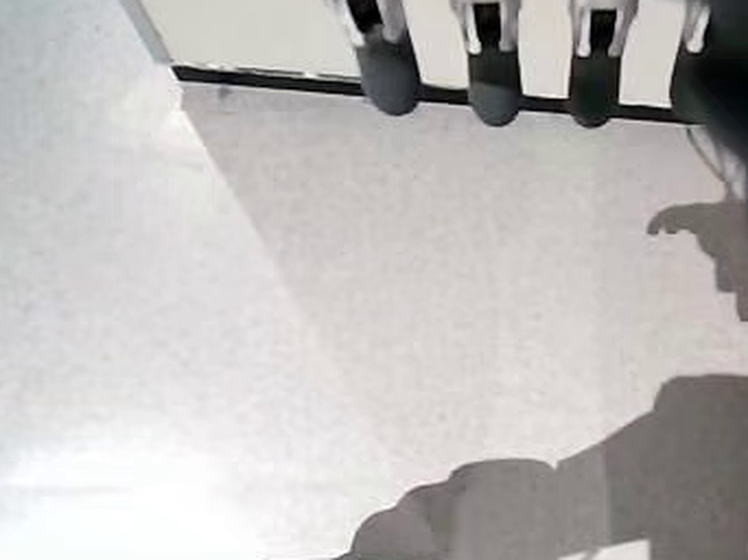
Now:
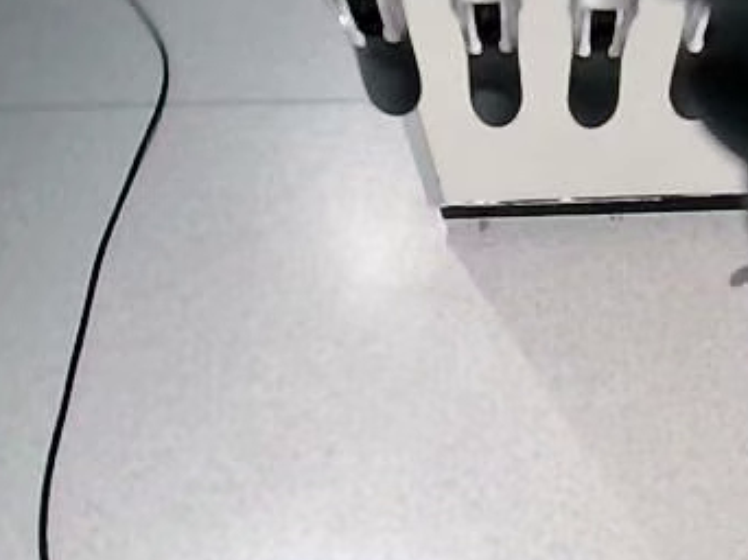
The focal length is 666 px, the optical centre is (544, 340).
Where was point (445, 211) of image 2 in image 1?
[179, 72]
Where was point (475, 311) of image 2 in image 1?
[204, 178]
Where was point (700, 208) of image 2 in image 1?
[445, 101]
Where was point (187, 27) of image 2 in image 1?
out of view
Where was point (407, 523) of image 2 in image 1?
[112, 380]
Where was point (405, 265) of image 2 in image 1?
[131, 124]
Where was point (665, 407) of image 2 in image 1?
[388, 284]
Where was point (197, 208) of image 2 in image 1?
out of view
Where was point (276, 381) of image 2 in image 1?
out of view
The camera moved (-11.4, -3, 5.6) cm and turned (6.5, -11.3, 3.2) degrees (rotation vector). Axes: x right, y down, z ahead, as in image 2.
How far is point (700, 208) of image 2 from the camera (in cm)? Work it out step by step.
Match in image 1: (445, 101)
Lens distortion: small
Corrected for the turn = (445, 101) rotated by (-6.5, 11.3, -3.2) degrees = (568, 188)
Disparity in x = 568 − 700 = -132 px
Pixels from centre = 568 − 544 = 24 px
Depth = (focal length × move right − pixels from centre × move ahead) / disparity = (666 × (-11.4) − 24 × 5.6) / (-132) = (-7592.4 − 134.4) / (-132) = -7726.8 / (-132) = 58.5 cm
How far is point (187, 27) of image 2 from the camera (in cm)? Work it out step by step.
Match in image 1: out of view, so can't triangulate
Estimated depth ≈ 73.6 cm
